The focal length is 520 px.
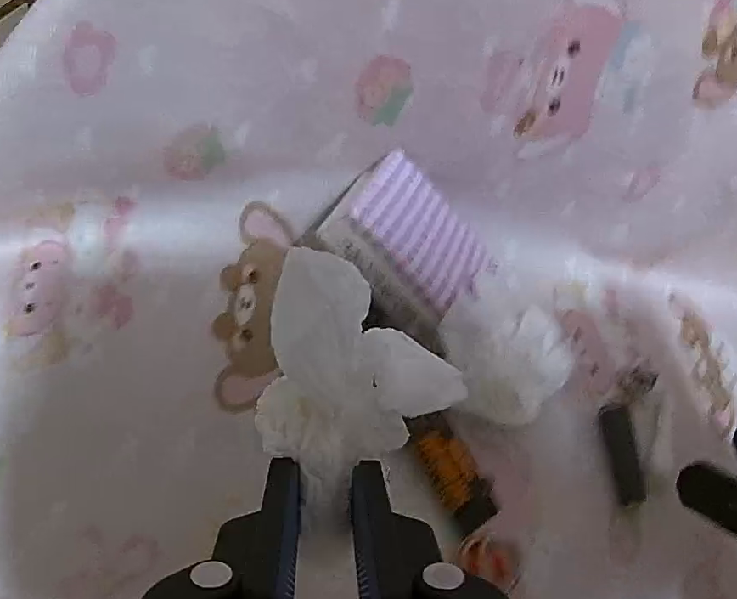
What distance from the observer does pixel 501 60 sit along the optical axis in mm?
193

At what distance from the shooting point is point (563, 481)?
8.01 inches

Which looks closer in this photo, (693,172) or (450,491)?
(450,491)

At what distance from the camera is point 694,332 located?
28.9 centimetres

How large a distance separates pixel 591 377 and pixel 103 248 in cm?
24.1

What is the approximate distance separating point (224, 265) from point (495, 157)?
0.133 m

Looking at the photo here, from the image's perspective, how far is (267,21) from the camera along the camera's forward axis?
0.545 ft

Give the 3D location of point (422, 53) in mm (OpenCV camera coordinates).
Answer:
(23, -96, 188)

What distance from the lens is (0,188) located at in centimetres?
17.1

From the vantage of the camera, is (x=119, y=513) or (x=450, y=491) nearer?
(x=119, y=513)

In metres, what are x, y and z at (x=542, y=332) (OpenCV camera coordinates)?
(0.074, 0.013, 0.212)

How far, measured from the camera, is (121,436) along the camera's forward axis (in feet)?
0.556

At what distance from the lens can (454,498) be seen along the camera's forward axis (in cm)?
18.0

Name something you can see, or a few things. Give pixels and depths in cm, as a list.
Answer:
- crumpled white tissue (331, 360): 11.9 cm
- pink cartoon-print tablecloth (170, 54): 16.1 cm
- orange-and-black wrapper (450, 462): 18.5 cm
- purple checked box (420, 237): 20.3 cm
- dark cylinder (620, 458): 20.9 cm

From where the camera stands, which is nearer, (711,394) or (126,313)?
(126,313)

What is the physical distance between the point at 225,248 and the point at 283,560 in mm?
172

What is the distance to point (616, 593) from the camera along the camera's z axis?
0.176m
